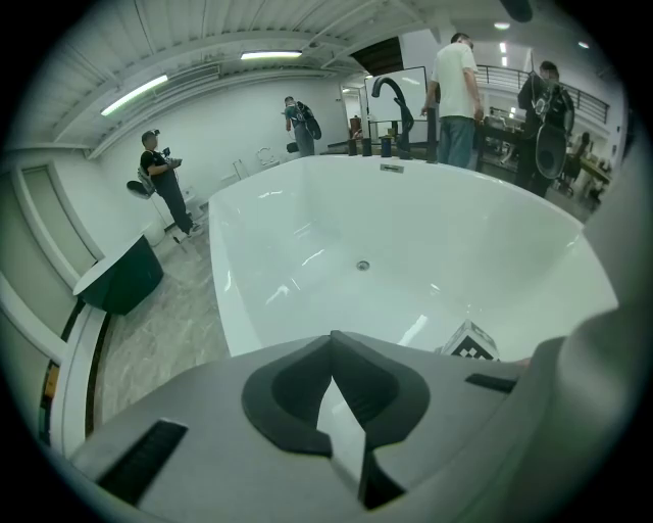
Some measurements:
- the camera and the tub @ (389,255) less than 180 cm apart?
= Yes
